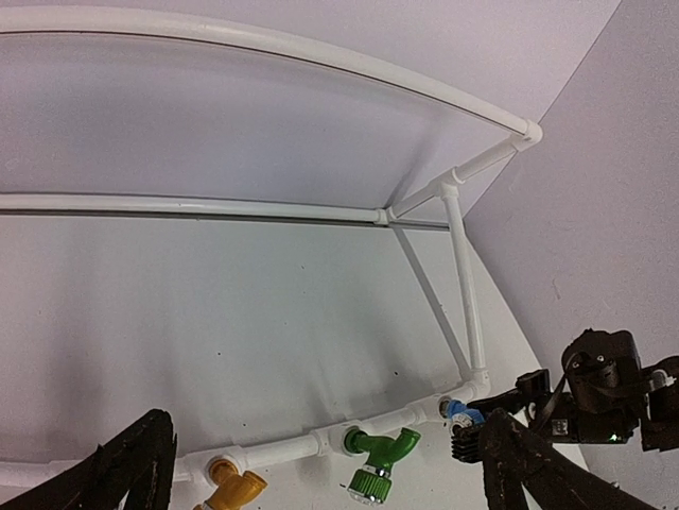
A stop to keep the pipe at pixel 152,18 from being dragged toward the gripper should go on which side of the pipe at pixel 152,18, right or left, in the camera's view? right
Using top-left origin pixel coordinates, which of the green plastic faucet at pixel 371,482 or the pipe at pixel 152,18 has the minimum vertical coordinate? the pipe
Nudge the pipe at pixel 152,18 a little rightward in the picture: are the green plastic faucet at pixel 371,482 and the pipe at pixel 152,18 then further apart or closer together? closer together
